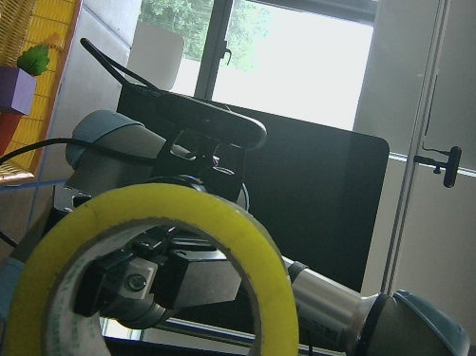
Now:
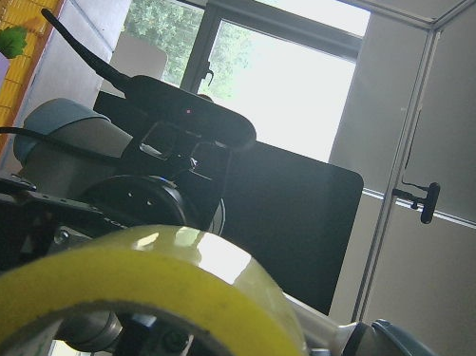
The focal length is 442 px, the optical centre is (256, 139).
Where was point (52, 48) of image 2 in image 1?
[73, 57]
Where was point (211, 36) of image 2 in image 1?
[225, 14]
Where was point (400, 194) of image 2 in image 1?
[422, 160]
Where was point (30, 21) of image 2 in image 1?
[50, 37]
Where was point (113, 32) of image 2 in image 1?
[128, 30]
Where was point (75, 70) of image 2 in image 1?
[97, 72]
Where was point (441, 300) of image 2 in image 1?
[475, 256]
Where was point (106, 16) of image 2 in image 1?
[120, 16]
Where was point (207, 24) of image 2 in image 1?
[220, 2]
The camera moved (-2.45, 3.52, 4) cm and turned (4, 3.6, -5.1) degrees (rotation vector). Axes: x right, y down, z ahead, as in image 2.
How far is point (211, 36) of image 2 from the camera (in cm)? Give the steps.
In image 1: (225, 14)
Lens distortion: small
With the camera's turn undone = (225, 14) rotated by (-4, -3.6, 5.1) degrees = (208, 43)
Shift in y = 43 - 36 = 7 px, too small to triangulate
Depth by eye ≈ 268.8 cm
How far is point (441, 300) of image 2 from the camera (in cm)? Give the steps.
In image 1: (475, 256)
Lens distortion: small
With the camera's turn undone = (475, 256) rotated by (-4, -3.6, 5.1) degrees = (433, 304)
Shift in x = 433 - 441 = -8 px, too small to triangulate
Depth by eye ≈ 242.6 cm
